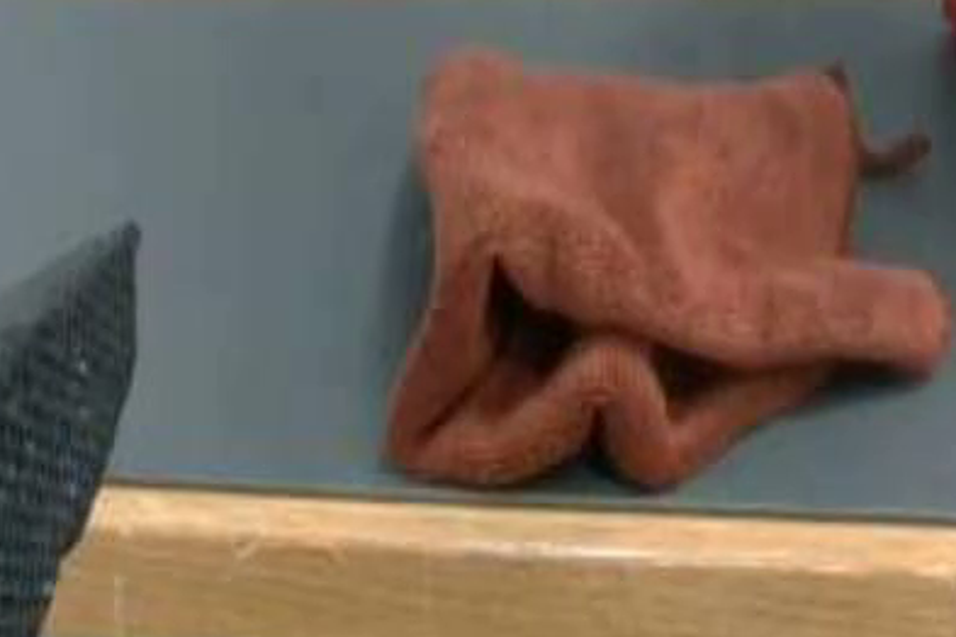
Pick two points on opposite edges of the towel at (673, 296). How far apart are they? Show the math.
Actual span ~ 9.2 cm
Edges: (664, 487), (684, 81)
Span in the image = sqrt((684 - 664)**2 + (487 - 81)**2) = 406 px
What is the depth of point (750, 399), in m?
0.254
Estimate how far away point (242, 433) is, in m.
0.263
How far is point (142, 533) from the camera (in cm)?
23.9
